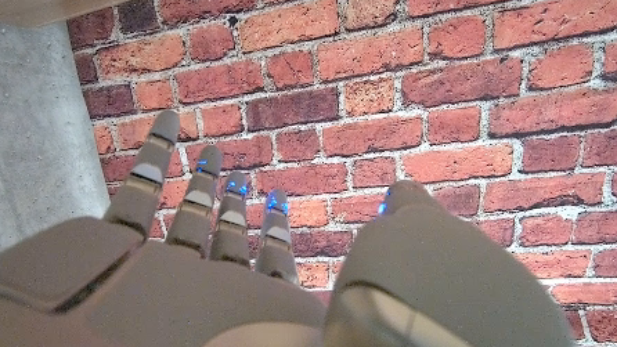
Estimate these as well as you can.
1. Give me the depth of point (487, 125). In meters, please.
about 0.602 m
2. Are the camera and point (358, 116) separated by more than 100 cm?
no
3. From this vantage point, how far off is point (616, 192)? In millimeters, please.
about 625 mm
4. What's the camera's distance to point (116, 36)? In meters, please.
about 0.589 m
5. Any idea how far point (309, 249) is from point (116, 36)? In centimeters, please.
about 57.7 cm
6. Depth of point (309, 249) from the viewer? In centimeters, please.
about 68.1 cm
